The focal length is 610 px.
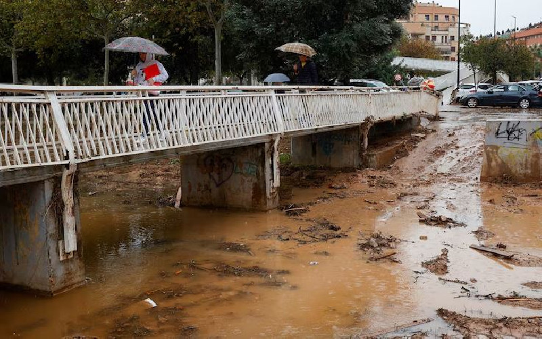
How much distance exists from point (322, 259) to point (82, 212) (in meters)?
6.43

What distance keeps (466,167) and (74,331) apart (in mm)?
12713

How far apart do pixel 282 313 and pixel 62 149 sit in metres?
3.38

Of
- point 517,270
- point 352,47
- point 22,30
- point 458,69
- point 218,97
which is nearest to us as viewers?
point 517,270

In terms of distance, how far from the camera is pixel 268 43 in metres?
22.8

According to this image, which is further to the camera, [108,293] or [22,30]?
[22,30]

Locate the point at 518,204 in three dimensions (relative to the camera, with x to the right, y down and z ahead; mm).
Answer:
(5400, 761, 13195)

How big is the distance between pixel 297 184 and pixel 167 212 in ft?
13.4

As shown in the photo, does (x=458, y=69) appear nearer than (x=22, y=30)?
No

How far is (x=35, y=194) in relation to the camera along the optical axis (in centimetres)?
755

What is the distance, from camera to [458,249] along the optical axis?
10133 mm

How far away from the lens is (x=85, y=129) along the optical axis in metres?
8.57

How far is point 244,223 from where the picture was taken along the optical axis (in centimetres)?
1219

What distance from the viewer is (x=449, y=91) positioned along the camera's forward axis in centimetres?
4575

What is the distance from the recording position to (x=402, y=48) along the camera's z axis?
70500mm

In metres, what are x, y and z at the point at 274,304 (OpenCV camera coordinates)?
(0.04, 1.72, 7.69)

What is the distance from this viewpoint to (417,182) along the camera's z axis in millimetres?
15727

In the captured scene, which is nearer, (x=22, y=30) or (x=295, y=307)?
(x=295, y=307)

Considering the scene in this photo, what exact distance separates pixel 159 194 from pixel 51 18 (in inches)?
572

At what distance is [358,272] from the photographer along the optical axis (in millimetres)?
8977

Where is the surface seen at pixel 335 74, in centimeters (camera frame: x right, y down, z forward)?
(237, -348, 2214)

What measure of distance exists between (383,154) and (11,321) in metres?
12.5

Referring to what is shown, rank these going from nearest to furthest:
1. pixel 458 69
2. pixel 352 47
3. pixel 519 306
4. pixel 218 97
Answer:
pixel 519 306
pixel 218 97
pixel 352 47
pixel 458 69
